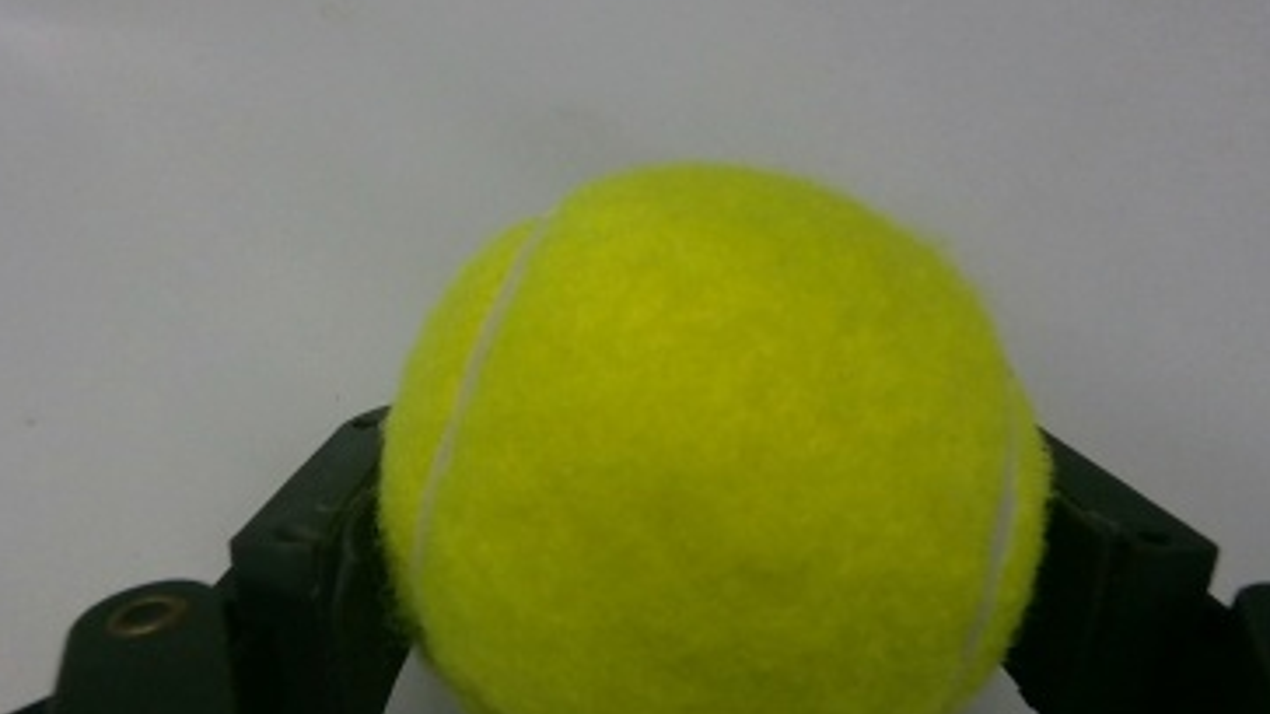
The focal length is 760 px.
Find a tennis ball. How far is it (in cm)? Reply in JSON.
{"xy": [715, 456], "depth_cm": 5.9}
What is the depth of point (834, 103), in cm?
14.7
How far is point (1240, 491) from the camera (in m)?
0.120
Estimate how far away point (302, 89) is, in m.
0.148
